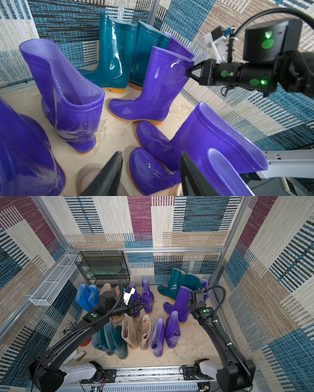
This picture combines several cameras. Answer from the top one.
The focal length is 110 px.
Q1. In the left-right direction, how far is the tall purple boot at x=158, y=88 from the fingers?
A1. 2.2 cm to the right

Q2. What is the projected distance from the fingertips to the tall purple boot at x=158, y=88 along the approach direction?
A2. Around 29.7 cm

